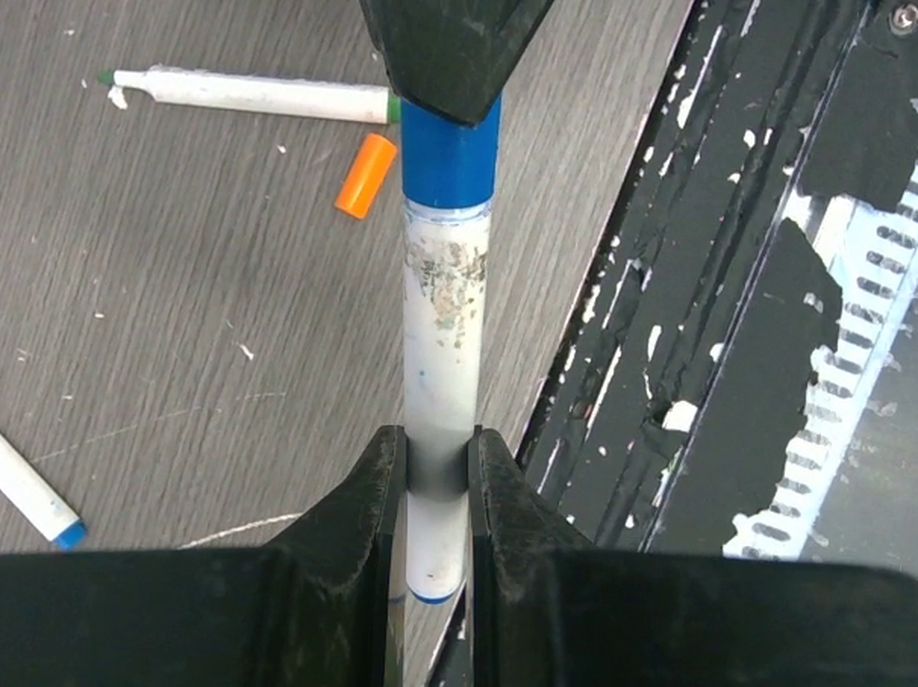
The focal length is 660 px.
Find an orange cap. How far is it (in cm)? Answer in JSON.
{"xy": [376, 155], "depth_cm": 24.1}
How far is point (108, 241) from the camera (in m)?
0.247
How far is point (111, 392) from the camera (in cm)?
25.3
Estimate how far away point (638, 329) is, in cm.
26.4
